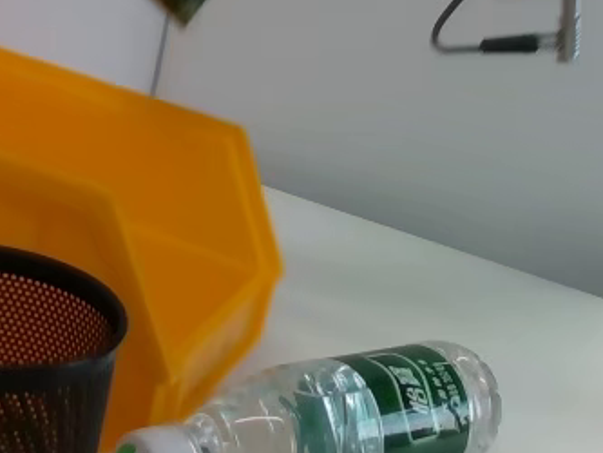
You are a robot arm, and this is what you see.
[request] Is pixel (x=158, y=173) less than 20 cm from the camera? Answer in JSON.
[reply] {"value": false}
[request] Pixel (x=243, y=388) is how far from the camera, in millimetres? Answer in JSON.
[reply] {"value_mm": 417}
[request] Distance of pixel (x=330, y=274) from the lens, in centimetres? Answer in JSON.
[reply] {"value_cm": 70.7}
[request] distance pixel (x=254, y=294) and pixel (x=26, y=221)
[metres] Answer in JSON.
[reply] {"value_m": 0.131}
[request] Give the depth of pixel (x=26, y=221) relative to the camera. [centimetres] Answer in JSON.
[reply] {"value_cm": 39.8}
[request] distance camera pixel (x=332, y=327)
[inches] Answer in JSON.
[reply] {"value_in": 24.8}
